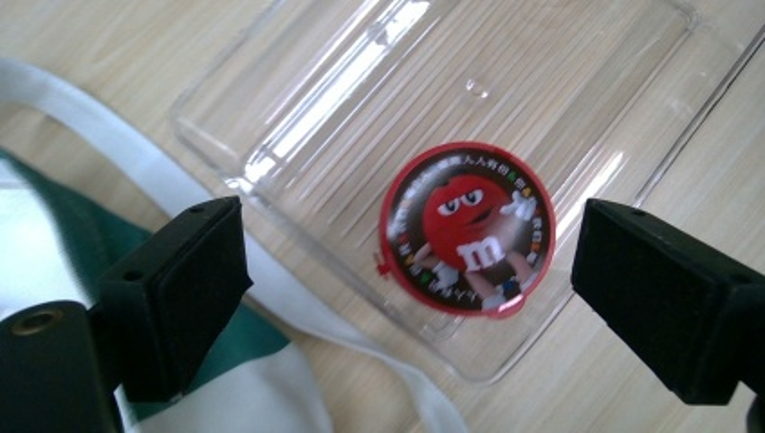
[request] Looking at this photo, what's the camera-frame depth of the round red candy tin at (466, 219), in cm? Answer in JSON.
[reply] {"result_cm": 14.2}
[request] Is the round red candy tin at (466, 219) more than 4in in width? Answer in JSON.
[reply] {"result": false}
